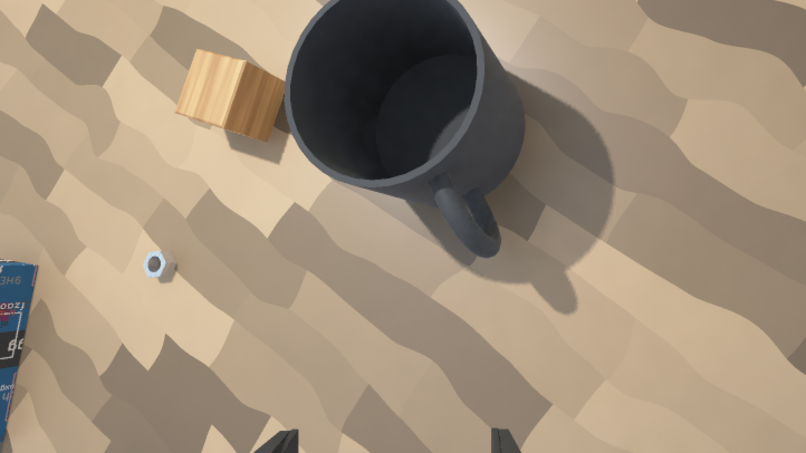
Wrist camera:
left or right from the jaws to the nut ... left
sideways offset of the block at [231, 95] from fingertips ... 11.3 cm to the left
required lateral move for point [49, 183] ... left
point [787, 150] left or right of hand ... right
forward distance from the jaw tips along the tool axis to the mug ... 18.1 cm
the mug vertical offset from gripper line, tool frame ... 10.7 cm up
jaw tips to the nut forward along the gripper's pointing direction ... 21.6 cm
